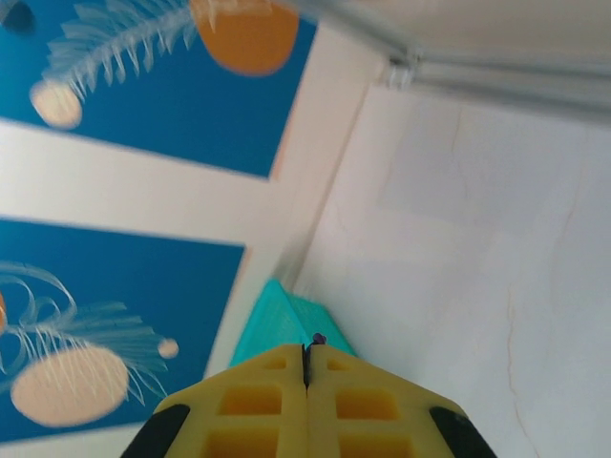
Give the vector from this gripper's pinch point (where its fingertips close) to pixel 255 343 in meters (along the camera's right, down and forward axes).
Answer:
(-0.090, 0.175, 0.593)

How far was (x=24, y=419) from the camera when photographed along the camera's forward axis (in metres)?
0.61

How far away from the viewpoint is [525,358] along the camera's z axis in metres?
0.38

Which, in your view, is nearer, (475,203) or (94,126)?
(475,203)

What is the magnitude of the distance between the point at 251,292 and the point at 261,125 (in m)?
0.31

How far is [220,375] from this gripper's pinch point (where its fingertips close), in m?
0.03

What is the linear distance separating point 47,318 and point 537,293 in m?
0.66

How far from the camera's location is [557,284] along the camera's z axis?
365mm

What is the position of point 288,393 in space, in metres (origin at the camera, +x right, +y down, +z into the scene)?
(-0.003, 0.030, 0.068)

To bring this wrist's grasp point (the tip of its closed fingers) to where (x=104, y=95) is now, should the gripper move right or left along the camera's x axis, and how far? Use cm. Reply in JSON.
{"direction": "left", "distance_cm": 25.5}

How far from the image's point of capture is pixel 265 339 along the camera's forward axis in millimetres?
688

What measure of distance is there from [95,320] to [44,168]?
0.833 feet

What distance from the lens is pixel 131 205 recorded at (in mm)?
547

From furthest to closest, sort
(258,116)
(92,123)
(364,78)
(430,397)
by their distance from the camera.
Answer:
1. (364,78)
2. (258,116)
3. (92,123)
4. (430,397)

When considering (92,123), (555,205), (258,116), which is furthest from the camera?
(258,116)

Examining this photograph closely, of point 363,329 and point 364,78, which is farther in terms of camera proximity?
point 364,78

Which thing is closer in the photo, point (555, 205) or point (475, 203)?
point (555, 205)

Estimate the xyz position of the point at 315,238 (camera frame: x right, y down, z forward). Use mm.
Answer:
(22, 17, 714)

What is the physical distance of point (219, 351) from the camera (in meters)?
0.74

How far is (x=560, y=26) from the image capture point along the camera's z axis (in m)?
0.36

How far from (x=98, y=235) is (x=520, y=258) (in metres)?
0.55

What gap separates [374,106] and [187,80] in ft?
0.98

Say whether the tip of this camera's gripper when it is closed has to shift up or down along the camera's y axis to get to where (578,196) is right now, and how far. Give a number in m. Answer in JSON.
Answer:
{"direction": "up", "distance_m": 0.066}

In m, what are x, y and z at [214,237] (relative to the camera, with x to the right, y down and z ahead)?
(-0.150, 0.014, 0.631)

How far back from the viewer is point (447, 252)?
0.47 m

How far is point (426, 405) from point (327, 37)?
0.61m

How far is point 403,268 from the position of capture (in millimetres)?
528
